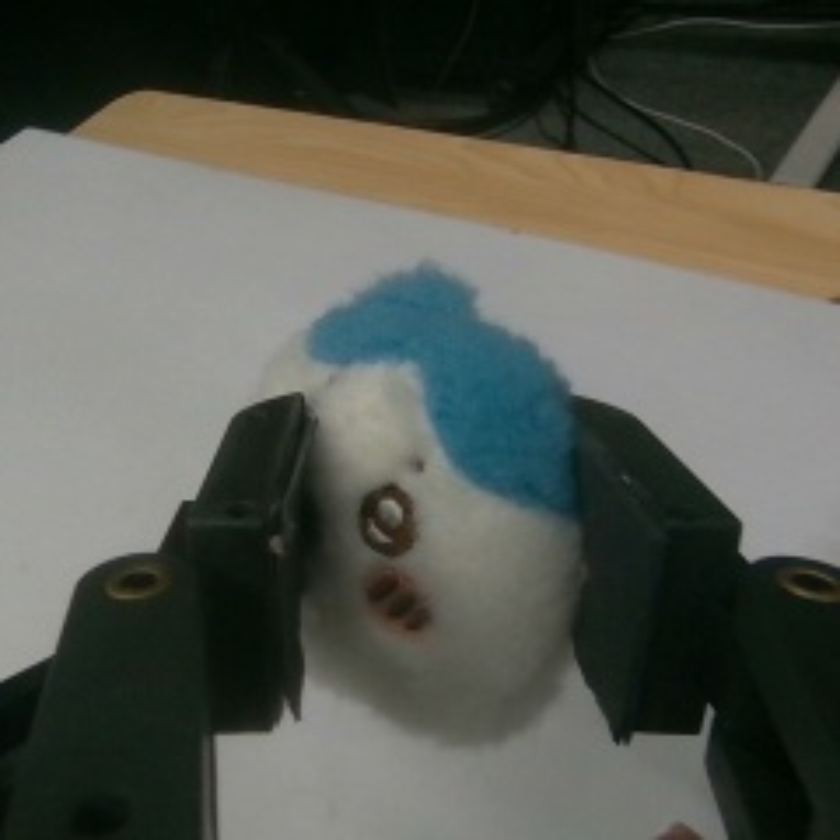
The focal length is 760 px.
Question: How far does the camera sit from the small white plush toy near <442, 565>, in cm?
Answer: 9.1 cm

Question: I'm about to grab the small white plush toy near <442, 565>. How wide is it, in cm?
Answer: 3.1 cm

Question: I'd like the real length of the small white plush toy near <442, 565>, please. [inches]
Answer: 2.5 in

